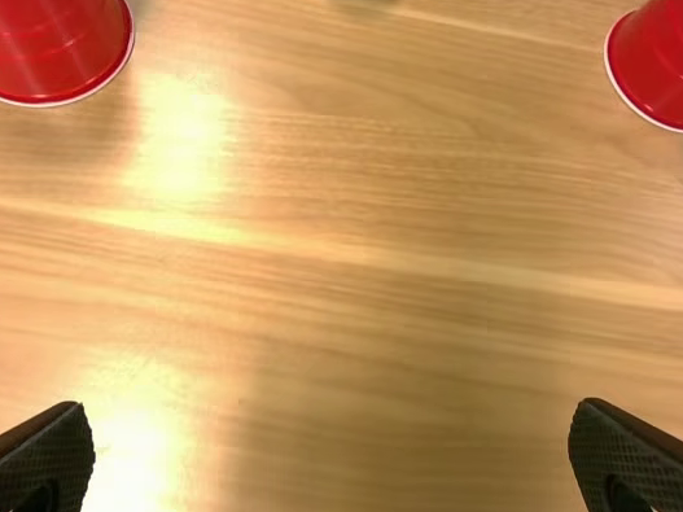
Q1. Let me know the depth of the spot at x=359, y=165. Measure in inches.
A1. 11.3

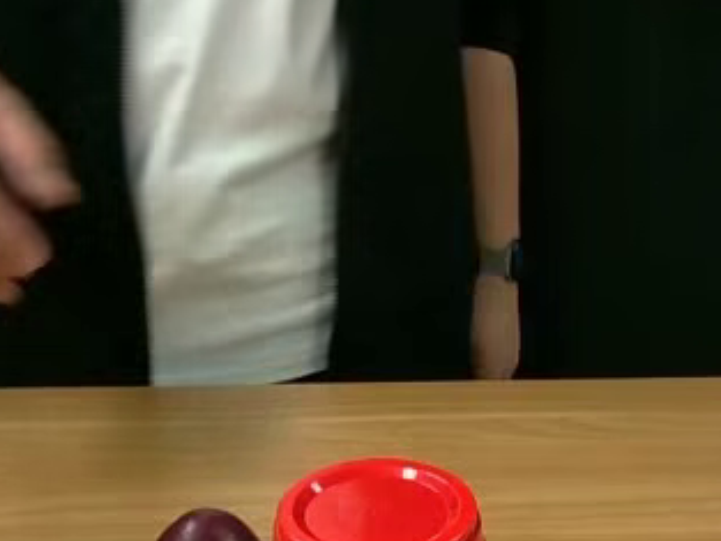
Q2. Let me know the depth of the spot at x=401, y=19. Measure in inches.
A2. 25.6

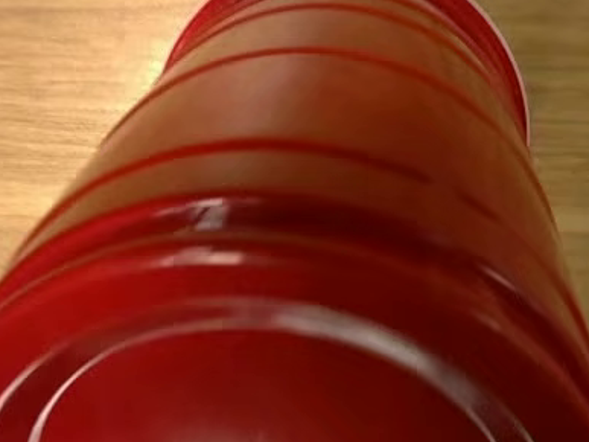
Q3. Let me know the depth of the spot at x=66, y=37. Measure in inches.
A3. 5.8

